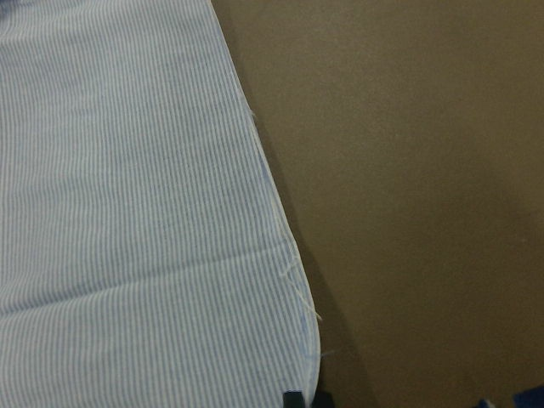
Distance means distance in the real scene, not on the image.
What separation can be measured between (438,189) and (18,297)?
210mm

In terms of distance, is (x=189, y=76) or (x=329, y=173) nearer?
(x=329, y=173)

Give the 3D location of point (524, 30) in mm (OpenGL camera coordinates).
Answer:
(126, 87, -196)

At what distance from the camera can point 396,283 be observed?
16.6 centimetres

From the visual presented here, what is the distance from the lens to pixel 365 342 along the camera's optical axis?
0.160 m

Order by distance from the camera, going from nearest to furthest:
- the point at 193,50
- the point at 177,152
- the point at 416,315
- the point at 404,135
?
the point at 416,315 < the point at 404,135 < the point at 177,152 < the point at 193,50

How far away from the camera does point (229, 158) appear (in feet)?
0.665

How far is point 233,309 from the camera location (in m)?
0.174

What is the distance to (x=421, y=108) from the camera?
0.631ft

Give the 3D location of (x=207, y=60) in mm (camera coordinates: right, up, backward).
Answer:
(-38, 83, -229)

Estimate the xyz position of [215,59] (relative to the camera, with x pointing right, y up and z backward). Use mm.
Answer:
(-33, 83, -228)

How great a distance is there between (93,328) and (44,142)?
118mm

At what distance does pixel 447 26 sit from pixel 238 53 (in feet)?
0.374

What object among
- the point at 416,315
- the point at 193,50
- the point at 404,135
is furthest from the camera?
the point at 193,50

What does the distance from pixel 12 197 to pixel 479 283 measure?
24.2 centimetres

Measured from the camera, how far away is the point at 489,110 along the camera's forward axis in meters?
0.185

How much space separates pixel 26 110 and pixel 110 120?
61mm

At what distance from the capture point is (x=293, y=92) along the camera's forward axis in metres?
0.211

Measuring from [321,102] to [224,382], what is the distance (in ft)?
0.464

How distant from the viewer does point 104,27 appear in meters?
0.254

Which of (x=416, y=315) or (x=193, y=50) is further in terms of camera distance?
(x=193, y=50)

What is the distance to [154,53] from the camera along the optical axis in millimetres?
239
